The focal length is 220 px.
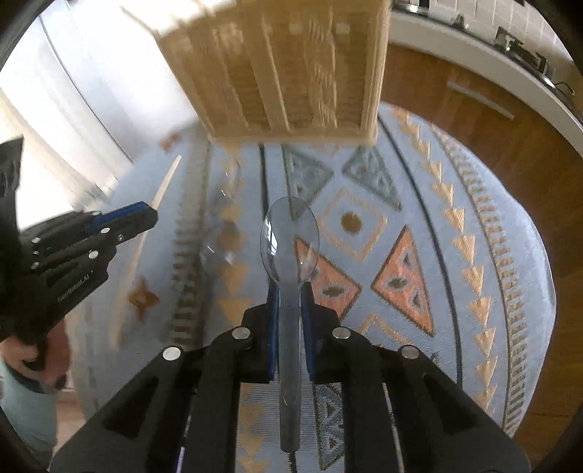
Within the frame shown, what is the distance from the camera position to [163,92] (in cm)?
41.7

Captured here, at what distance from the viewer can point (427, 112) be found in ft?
1.051

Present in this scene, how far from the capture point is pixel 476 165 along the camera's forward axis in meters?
0.183

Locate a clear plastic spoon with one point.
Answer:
(289, 239)

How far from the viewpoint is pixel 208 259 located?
188mm

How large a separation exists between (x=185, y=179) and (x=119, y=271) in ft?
0.423

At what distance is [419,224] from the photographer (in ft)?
0.569

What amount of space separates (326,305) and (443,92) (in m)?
0.403

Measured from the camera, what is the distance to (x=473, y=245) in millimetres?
156

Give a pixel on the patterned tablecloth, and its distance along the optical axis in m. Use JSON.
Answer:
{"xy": [418, 226], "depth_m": 0.173}

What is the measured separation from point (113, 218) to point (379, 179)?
225 millimetres

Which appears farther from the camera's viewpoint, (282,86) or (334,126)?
(334,126)

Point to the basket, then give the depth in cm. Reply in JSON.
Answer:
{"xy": [291, 69], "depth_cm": 13.9}

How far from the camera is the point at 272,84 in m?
0.156

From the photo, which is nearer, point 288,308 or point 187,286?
point 288,308

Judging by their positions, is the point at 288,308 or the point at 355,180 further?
the point at 355,180

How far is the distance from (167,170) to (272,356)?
0.245 meters

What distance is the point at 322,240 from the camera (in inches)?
7.14

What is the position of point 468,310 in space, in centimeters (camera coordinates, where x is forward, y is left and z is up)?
(13.7, -14.9, -6.2)

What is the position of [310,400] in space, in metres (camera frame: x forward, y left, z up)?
(0.134, -0.015, -0.121)
